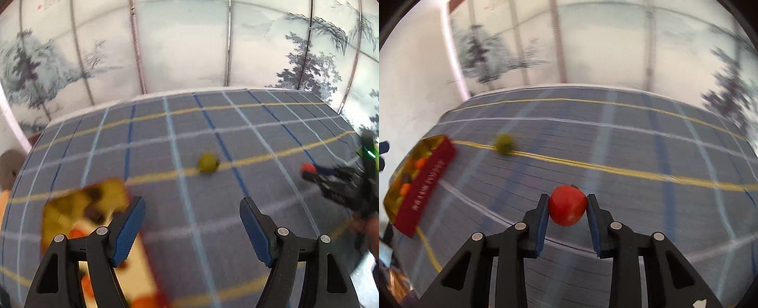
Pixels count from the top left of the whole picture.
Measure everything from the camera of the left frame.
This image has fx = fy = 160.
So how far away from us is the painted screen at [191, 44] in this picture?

72.0cm.

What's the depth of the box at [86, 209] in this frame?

22.4cm.

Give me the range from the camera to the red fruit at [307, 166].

23.4cm.

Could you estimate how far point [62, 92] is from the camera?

88.7cm.

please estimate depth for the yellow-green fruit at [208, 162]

28.2cm.

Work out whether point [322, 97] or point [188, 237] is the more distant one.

Point [322, 97].

